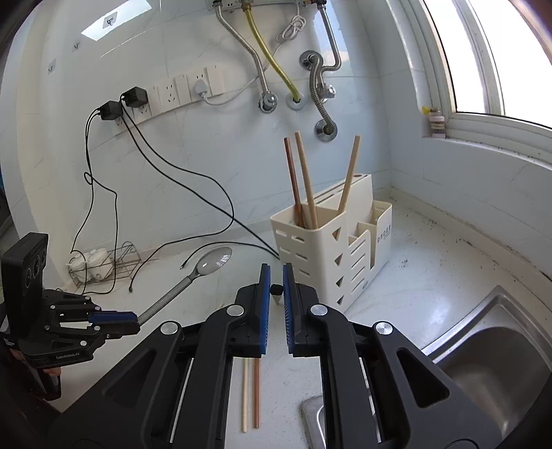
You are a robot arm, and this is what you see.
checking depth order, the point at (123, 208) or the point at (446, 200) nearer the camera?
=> point at (446, 200)
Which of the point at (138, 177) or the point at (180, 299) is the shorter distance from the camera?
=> point at (180, 299)
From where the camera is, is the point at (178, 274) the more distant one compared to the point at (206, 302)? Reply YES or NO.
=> YES.
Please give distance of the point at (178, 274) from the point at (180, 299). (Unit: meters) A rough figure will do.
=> 0.11
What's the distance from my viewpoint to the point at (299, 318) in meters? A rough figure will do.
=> 0.08
